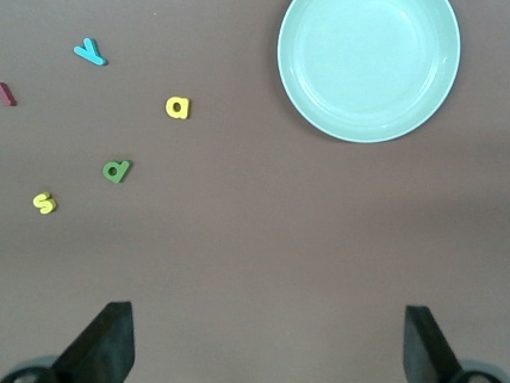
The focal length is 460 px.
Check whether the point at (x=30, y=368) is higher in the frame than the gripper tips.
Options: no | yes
no

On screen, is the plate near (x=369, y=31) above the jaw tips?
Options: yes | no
yes

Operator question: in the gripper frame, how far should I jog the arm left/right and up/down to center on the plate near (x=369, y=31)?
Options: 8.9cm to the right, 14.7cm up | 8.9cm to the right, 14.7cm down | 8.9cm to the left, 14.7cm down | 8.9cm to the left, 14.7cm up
8.9cm to the right, 14.7cm up

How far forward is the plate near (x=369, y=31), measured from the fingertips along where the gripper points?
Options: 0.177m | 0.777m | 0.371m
0.371m

